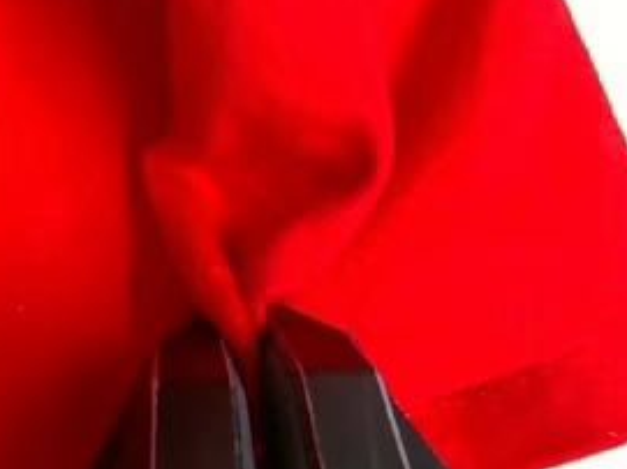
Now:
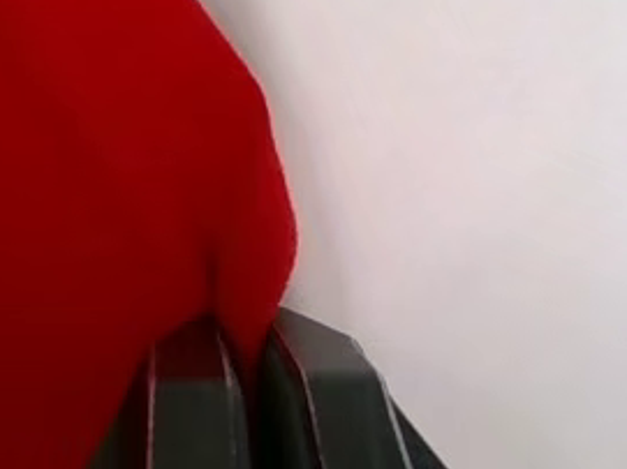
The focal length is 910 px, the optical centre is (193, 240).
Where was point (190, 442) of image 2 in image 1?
on the gripper
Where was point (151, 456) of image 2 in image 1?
on the gripper
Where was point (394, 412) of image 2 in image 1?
on the gripper
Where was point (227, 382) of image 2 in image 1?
on the gripper
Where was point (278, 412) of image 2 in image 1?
on the gripper
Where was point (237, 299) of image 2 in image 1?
on the gripper
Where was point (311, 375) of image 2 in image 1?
on the gripper
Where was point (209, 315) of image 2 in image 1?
on the gripper
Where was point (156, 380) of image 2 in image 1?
on the gripper
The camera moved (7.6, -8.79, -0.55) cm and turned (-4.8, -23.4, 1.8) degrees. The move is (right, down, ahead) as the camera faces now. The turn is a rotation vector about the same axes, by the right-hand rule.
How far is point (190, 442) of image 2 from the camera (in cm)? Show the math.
Match in image 1: it moves with the camera, so can't triangulate
Depth by eye: about 6.9 cm
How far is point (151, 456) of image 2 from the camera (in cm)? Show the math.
Match in image 1: it moves with the camera, so can't triangulate
Depth by eye: about 6.7 cm
